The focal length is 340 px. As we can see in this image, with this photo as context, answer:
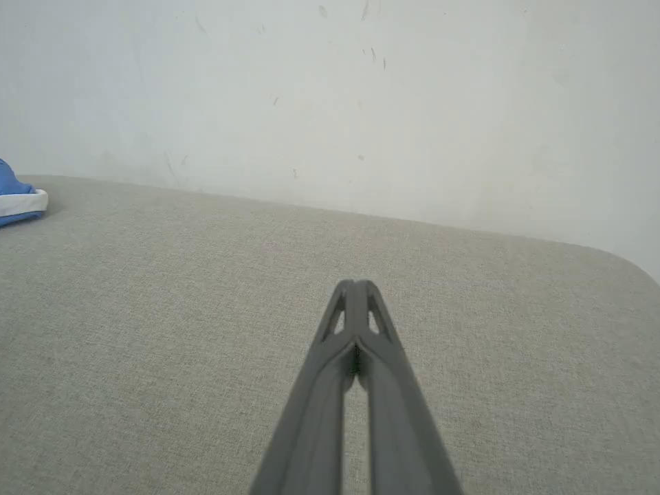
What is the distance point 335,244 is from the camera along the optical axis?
1.341 feet

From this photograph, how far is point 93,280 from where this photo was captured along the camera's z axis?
0.339 m

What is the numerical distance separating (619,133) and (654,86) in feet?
0.234

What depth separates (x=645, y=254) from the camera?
21.95 inches

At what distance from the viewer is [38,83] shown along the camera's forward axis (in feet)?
2.305

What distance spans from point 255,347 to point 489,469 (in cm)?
18.9

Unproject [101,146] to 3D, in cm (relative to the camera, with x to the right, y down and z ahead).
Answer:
(-46.9, -20.7, 74.4)

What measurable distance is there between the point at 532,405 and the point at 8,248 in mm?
543

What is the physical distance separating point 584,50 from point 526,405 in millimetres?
495

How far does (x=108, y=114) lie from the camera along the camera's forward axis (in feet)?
2.294

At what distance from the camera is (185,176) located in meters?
0.728

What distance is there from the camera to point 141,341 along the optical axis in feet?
0.910

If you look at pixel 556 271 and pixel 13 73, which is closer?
pixel 556 271

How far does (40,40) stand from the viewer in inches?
25.75

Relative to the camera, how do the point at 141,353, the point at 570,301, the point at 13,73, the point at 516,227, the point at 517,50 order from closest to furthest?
the point at 141,353 → the point at 570,301 → the point at 517,50 → the point at 516,227 → the point at 13,73

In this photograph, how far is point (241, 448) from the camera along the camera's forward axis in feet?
0.693

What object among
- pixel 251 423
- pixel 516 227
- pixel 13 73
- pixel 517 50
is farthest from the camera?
pixel 13 73

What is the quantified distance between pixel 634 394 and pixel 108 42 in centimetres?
87.3

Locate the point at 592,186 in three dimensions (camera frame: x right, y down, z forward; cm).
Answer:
(43.8, -10.4, 52.9)

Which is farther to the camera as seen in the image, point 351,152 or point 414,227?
point 351,152

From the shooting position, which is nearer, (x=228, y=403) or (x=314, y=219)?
(x=228, y=403)

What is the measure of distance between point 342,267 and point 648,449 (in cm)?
29.3

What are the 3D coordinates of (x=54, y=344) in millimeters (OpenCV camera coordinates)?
(-218, 77, 276)
